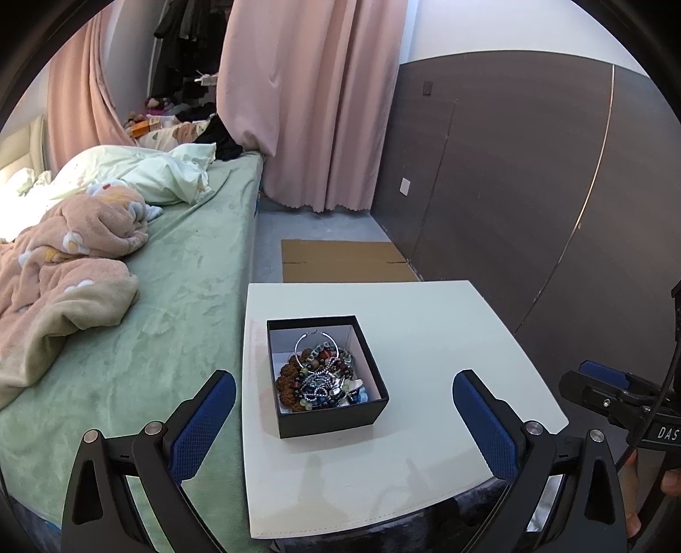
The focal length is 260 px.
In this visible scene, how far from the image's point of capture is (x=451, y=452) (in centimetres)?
23.6

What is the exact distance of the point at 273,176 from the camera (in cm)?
151.2

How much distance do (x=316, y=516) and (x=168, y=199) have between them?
79.2 centimetres

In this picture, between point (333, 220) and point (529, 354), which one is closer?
point (529, 354)

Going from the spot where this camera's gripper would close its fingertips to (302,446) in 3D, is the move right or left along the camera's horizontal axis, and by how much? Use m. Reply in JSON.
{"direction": "left", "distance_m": 0.039}

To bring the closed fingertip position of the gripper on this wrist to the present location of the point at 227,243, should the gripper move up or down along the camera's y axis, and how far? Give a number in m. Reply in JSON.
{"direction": "up", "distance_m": 0.145}

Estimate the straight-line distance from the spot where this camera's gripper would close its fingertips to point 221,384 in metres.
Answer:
0.061

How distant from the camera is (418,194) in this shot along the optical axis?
49.62 inches

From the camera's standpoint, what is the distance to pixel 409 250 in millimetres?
1392

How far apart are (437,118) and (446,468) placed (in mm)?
1357

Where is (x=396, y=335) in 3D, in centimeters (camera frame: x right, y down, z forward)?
(7.9, 5.7, 37.3)

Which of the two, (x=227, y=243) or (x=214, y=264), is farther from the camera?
(x=227, y=243)

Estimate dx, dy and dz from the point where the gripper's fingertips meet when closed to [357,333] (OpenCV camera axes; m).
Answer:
(0.018, 0.008, 0.165)

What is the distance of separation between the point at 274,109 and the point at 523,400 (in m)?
1.664

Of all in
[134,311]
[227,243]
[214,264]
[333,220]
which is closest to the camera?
[134,311]

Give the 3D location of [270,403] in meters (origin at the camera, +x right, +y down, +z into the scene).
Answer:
(-0.078, 0.117, 0.259)

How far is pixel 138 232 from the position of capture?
1.340ft

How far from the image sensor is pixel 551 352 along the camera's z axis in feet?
1.898

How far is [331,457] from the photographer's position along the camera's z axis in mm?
223

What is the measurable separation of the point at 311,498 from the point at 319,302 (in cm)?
27.8

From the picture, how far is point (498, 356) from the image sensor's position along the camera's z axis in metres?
0.358

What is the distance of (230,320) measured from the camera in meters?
0.352

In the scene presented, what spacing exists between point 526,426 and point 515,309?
842mm

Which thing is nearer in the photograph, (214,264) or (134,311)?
(134,311)

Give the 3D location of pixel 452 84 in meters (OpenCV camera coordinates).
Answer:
(0.511, -0.981, 0.836)

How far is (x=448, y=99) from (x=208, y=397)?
1.367 m

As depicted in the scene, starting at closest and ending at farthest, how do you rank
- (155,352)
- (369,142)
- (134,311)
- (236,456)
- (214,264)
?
(236,456) < (155,352) < (134,311) < (214,264) < (369,142)
